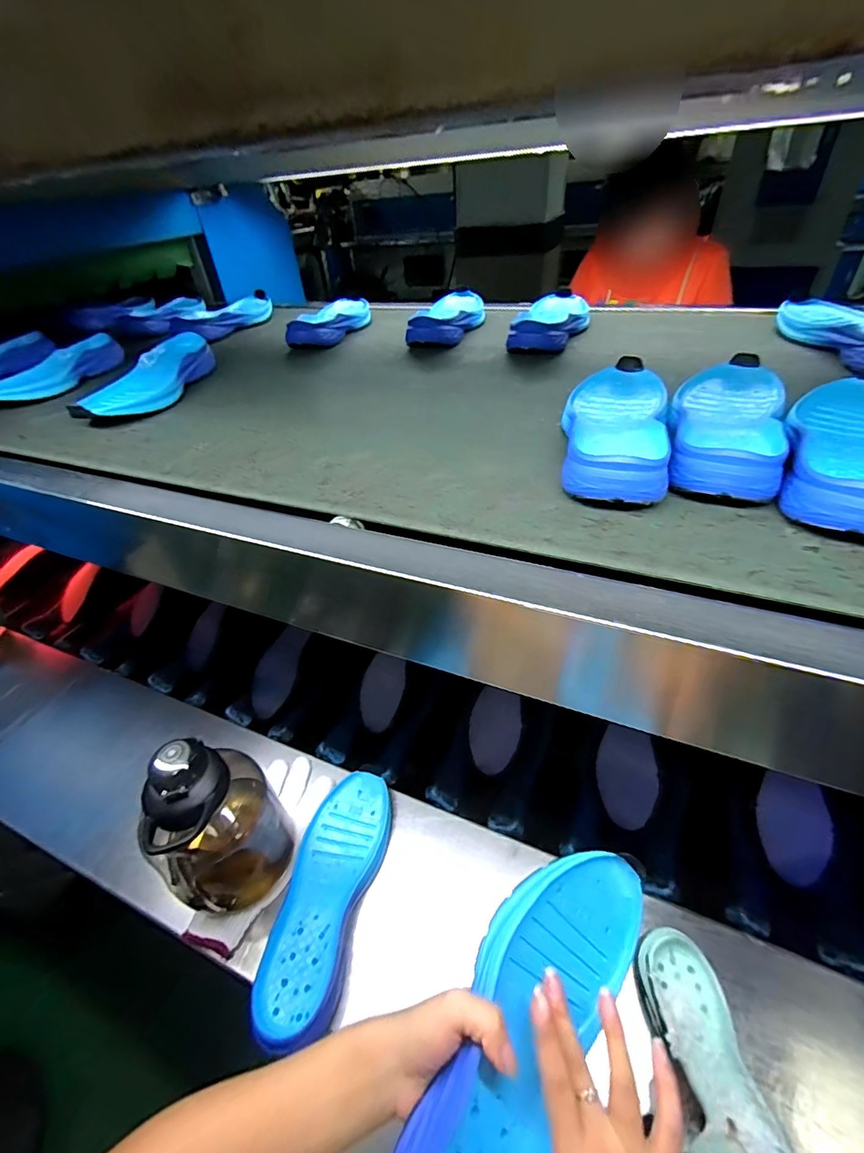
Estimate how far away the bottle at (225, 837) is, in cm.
49.0
